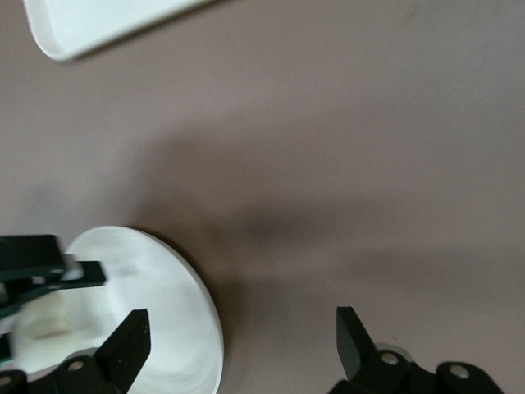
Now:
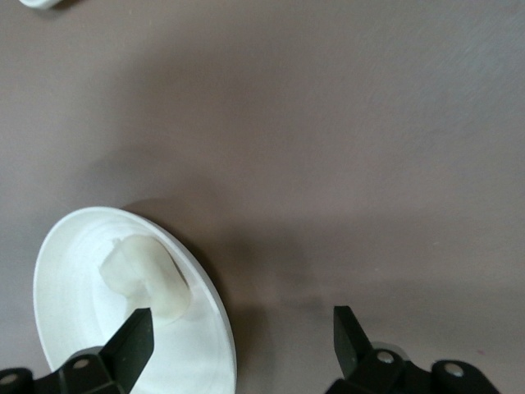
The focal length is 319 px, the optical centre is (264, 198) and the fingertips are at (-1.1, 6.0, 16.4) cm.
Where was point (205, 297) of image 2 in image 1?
[199, 297]
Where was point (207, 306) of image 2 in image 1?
[200, 304]
